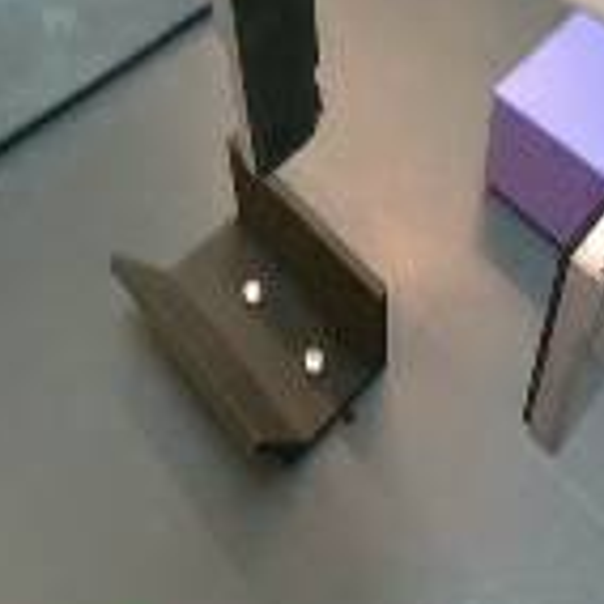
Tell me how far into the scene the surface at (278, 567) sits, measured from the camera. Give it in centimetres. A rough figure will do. Around 31 cm.
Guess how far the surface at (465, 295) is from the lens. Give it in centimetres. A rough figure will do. Around 37 cm.
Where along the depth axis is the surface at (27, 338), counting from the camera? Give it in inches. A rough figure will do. Around 15 in.
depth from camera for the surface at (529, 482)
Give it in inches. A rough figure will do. Around 12 in.
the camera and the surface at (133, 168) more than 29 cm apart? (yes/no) Yes.
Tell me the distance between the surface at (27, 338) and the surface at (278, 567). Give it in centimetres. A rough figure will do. Around 18 cm.
